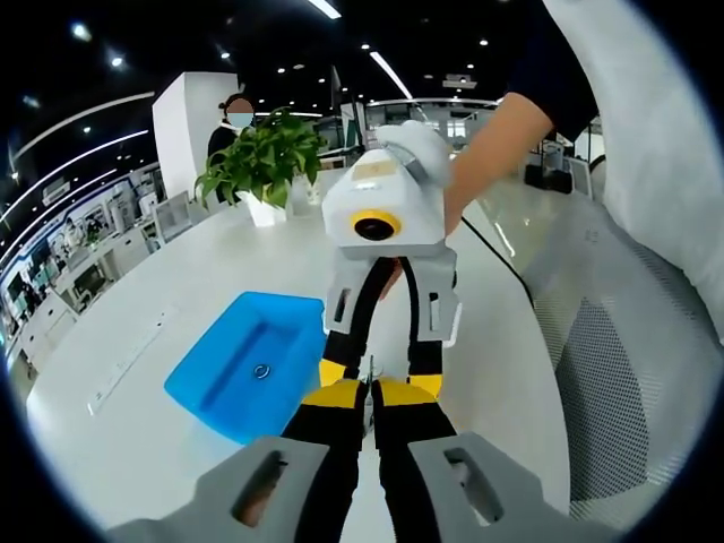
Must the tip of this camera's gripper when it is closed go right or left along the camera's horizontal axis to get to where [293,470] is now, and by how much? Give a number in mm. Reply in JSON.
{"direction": "left", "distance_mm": 22}

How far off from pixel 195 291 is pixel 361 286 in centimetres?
41.0

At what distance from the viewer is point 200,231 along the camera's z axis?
800 millimetres

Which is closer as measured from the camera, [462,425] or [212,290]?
[462,425]

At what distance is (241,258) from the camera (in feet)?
1.640

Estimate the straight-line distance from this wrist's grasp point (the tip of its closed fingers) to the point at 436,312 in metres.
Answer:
0.063

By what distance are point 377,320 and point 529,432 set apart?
0.216 metres

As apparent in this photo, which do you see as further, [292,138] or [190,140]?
[190,140]

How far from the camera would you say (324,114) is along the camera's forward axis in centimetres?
468.3

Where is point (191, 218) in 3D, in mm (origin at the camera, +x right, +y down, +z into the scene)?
(-1881, -574, 2019)

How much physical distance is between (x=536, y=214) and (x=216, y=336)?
147.98 inches

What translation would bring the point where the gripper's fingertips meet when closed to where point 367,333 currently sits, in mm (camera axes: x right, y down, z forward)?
(-3, -15, 53)

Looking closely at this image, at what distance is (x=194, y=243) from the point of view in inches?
26.30

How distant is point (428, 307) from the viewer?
6.02 inches

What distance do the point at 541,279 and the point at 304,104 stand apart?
5.953m

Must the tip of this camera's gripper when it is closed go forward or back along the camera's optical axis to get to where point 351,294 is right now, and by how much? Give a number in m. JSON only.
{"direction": "forward", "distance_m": 0.059}

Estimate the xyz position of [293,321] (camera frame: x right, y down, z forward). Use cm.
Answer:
(-8.8, 6.0, 27.4)

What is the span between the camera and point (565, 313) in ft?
0.730

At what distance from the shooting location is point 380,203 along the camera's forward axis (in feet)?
0.389

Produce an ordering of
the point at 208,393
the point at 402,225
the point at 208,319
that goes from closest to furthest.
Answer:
the point at 402,225
the point at 208,393
the point at 208,319

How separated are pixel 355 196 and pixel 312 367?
184mm

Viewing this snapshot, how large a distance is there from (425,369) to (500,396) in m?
0.107

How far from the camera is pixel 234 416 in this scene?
177 mm

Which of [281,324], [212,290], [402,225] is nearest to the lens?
[402,225]

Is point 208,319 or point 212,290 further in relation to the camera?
point 212,290

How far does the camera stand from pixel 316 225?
61.7 centimetres

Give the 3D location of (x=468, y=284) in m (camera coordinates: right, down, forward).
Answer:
(0.150, 0.018, 0.329)
